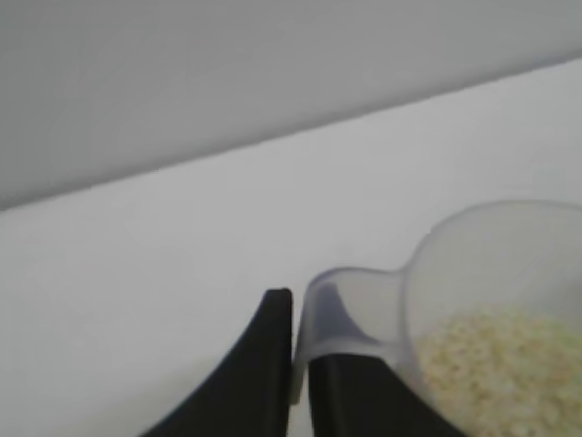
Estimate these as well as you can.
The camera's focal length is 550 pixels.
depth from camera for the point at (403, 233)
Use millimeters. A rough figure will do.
315
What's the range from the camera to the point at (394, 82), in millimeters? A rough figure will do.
418
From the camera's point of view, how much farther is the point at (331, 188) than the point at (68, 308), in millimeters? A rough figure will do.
72
